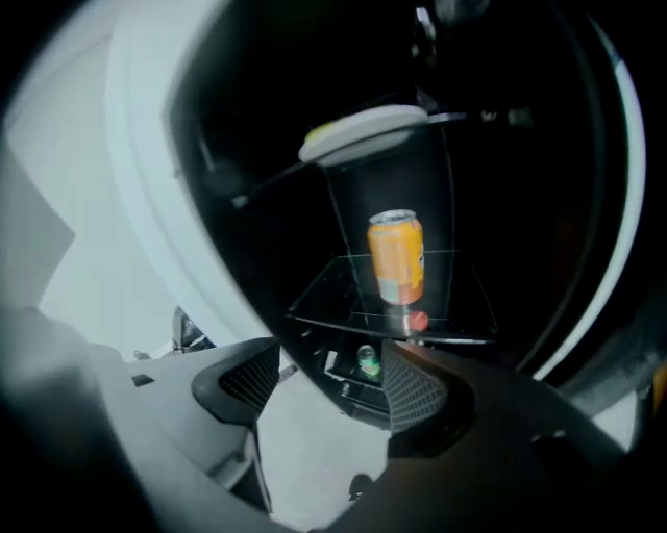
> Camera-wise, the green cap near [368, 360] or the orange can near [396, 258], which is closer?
The orange can.
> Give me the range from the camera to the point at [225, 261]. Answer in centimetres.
Looks like 19.4 centimeters.
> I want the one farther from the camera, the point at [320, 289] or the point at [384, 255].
The point at [320, 289] is deeper.
